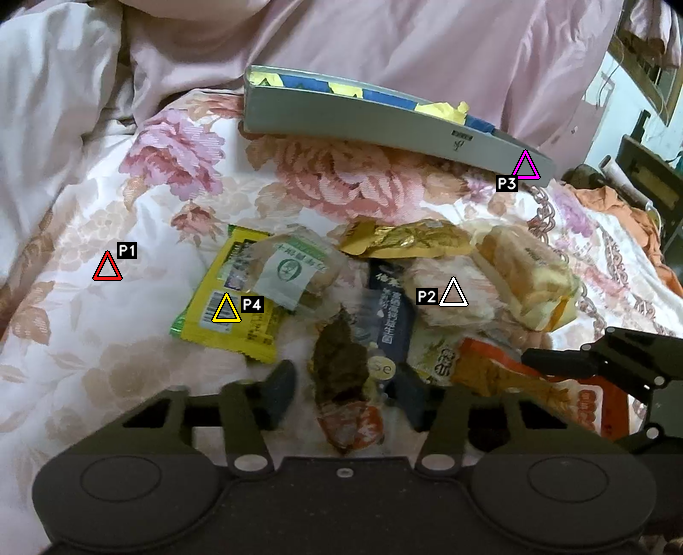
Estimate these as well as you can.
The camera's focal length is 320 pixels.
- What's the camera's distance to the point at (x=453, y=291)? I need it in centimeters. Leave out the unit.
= 20.5
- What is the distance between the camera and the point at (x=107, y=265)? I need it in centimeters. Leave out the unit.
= 17.7
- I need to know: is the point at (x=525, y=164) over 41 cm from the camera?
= no
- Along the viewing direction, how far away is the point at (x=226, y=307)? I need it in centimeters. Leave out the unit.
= 16.5
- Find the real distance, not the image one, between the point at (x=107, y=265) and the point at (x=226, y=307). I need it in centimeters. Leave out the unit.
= 10.7
